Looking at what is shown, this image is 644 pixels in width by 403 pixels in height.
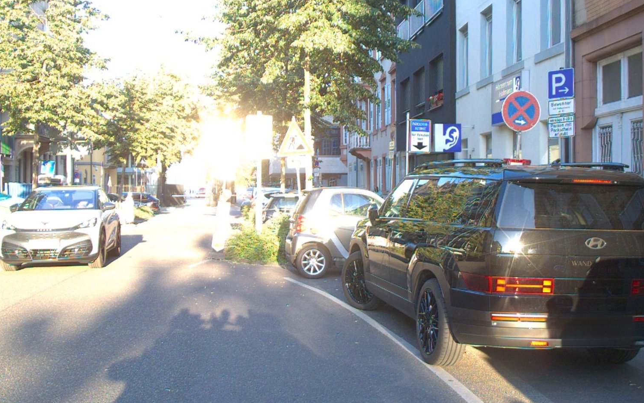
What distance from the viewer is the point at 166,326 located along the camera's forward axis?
768cm

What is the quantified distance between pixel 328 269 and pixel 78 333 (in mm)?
5667

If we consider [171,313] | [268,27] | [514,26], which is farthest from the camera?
[514,26]

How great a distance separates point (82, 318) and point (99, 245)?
18.0ft

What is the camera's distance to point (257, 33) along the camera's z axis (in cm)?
1827

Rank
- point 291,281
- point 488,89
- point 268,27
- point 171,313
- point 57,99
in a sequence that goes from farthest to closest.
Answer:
point 57,99, point 488,89, point 268,27, point 291,281, point 171,313

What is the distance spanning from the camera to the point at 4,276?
40.7 ft

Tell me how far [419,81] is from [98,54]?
12.3 meters

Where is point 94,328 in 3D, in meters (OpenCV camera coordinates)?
(-2.47, 1.31, 7.53)

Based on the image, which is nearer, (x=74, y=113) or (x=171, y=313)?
(x=171, y=313)

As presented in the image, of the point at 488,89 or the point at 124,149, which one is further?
the point at 124,149

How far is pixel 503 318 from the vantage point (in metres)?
5.31

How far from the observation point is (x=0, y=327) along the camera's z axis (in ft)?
24.8

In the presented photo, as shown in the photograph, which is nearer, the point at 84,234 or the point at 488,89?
the point at 84,234

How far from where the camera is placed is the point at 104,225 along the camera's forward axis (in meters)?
13.6

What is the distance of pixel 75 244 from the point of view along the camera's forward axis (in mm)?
13039

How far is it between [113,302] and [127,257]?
6.95m

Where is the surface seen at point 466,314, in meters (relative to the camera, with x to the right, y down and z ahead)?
(1.18, 0.88, 5.73)

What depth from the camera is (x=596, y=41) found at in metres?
13.5

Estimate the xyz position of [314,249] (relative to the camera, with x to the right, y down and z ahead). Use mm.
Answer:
(-129, 801, 12202)

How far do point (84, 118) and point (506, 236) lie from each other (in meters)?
21.2

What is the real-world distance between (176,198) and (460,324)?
69.9 meters

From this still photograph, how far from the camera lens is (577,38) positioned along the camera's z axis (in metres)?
14.1
